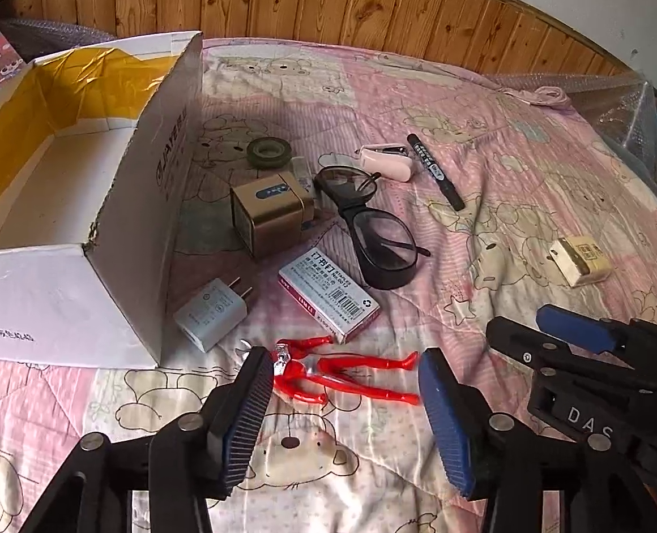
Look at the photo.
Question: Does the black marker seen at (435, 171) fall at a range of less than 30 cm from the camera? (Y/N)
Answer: N.

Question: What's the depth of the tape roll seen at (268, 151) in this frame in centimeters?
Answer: 36

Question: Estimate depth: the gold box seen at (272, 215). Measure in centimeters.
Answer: 25

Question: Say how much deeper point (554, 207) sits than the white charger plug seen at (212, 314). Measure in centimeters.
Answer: 18

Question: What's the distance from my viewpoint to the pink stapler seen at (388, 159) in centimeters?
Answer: 35

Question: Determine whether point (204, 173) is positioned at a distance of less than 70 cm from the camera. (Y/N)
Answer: Y.

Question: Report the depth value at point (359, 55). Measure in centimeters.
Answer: 59

